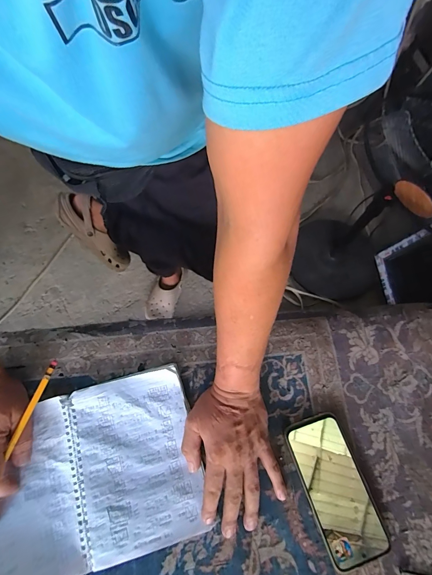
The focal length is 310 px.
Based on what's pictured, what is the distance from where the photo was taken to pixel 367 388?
43.0 cm

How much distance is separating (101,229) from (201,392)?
590 millimetres

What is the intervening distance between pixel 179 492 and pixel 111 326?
0.792ft

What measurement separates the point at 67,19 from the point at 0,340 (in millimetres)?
412

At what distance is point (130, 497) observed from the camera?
36.1 centimetres

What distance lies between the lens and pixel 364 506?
0.371m

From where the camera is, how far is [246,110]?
16.0 cm

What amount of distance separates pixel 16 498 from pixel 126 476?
135 mm

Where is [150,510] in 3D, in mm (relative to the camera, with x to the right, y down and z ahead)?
(-79, 268, 357)

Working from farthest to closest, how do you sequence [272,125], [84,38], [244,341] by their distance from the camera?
[244,341] > [84,38] > [272,125]

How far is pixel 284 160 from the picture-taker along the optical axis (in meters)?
0.180

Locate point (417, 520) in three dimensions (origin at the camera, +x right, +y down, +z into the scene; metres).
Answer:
(0.247, 0.288, 0.375)

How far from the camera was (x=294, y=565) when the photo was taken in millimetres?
354

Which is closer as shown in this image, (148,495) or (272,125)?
(272,125)

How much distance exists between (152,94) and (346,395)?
424 millimetres

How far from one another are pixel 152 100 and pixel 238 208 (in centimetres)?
13.2

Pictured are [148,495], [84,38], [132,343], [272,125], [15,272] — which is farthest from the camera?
[15,272]

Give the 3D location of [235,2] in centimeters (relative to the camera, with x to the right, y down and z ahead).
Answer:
(0.8, -12.0, 13.2)

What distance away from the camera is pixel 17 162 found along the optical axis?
1483 mm

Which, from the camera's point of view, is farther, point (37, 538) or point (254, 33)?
point (37, 538)

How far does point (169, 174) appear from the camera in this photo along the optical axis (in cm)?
53.7

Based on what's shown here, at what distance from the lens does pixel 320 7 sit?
12.6cm

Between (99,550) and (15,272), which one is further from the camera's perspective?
(15,272)
